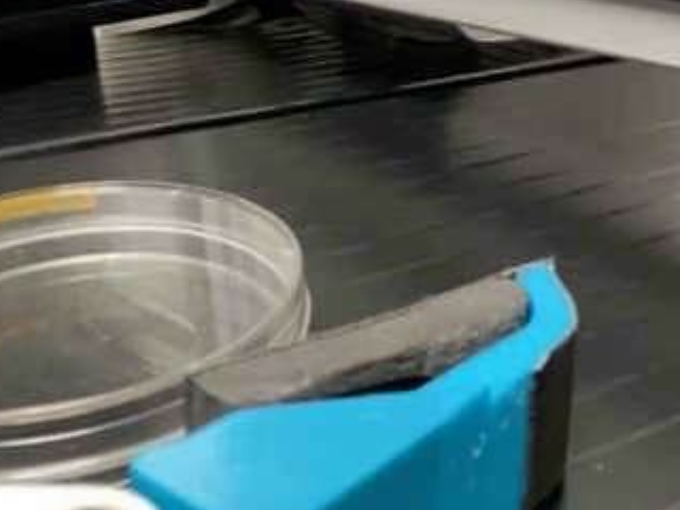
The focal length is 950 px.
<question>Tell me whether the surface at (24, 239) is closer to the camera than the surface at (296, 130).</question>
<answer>Yes.</answer>
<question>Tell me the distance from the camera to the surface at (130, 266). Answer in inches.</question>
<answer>The surface at (130, 266) sits 9.3 inches from the camera.</answer>
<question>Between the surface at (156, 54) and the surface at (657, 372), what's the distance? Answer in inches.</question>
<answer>The surface at (156, 54) and the surface at (657, 372) are 12.9 inches apart.</answer>
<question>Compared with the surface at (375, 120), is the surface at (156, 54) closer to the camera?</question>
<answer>No.</answer>
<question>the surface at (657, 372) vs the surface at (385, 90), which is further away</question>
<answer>Of the pair the surface at (657, 372) and the surface at (385, 90), the one farther out is the surface at (385, 90).</answer>
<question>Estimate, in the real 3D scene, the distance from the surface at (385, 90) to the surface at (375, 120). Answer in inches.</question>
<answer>Measured point to point, the surface at (385, 90) and the surface at (375, 120) are 1.7 inches apart.</answer>
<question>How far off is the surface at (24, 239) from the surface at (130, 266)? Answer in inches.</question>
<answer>Measured point to point, the surface at (130, 266) and the surface at (24, 239) are 1.0 inches apart.</answer>
